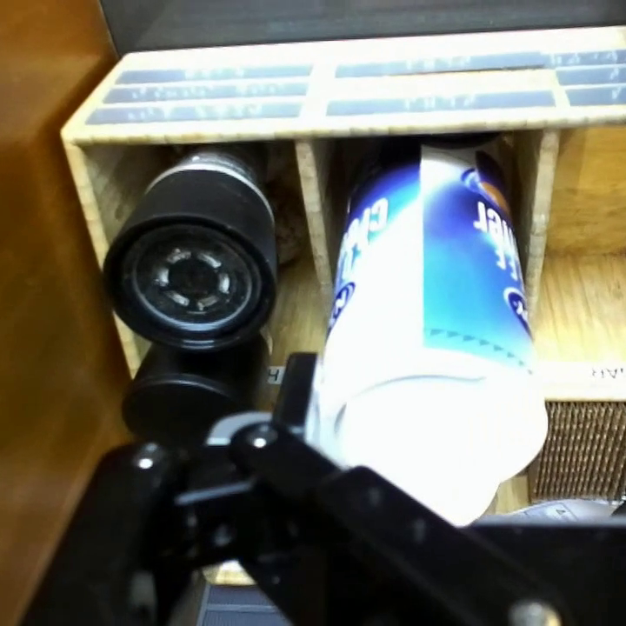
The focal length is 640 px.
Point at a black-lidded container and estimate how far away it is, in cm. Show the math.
Position in the image: (191, 263)
Endpoints: (181, 161), (198, 350)
Apparent size = sqrt((198 - 181)^2 + (350 - 161)^2) = 190 px
Actual size: about 7.2 cm
Depth = focal length * actual size / apparent size = 640 * 7.2 / 190 = 24.3 cm
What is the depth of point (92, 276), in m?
0.30
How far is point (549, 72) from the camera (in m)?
0.27
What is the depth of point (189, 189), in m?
0.22
